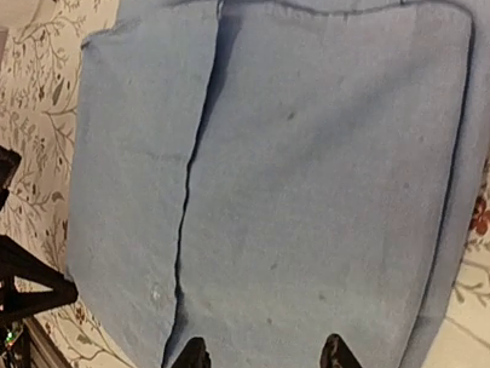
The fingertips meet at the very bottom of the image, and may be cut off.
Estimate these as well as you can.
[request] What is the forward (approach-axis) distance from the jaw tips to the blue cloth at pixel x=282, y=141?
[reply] About 95 mm
